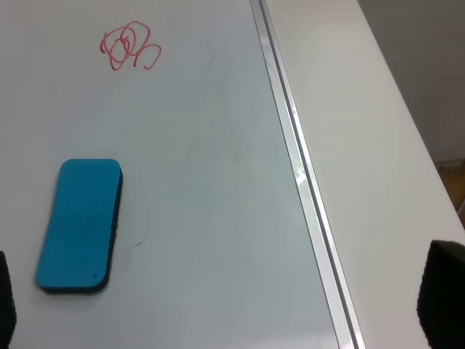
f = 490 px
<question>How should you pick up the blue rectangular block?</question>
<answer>Grip it across its two long sides, gently but firmly, and lift it straight up.</answer>
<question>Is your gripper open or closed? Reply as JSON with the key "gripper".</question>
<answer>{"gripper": "open"}</answer>
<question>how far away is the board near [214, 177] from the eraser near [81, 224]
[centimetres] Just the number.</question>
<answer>12.7</answer>
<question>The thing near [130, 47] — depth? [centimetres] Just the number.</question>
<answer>57.2</answer>
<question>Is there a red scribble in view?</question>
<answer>Yes, there is a red scribble on the board.</answer>
